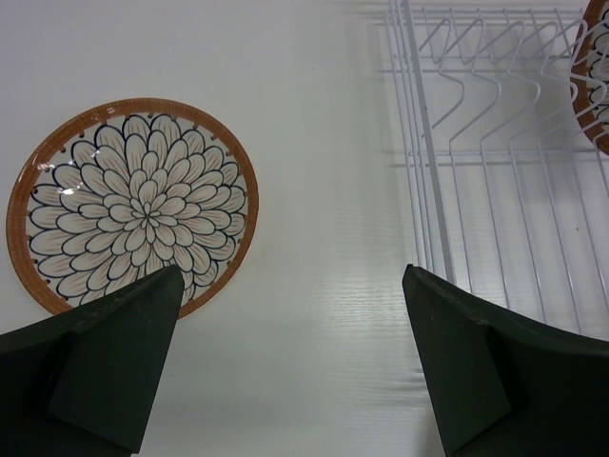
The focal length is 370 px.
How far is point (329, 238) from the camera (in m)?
0.346
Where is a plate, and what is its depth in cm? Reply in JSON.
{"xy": [143, 186], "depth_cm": 34.0}
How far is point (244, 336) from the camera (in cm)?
31.8
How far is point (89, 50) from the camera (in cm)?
38.4
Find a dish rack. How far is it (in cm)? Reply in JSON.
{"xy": [508, 188], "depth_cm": 37.2}
